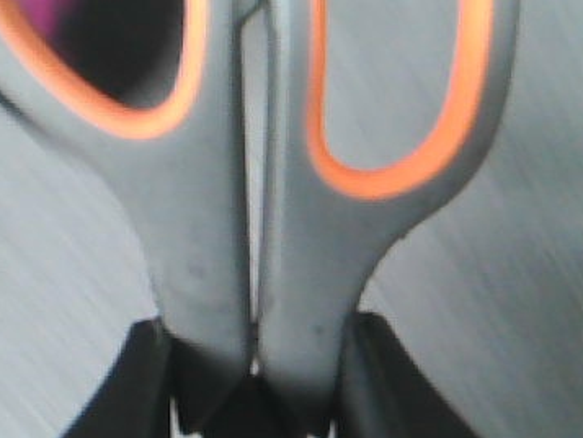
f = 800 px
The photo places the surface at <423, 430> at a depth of 8.5 cm.
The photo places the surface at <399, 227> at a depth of 10.4 cm.
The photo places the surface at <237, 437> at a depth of 11.5 cm.
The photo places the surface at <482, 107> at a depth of 9.9 cm.
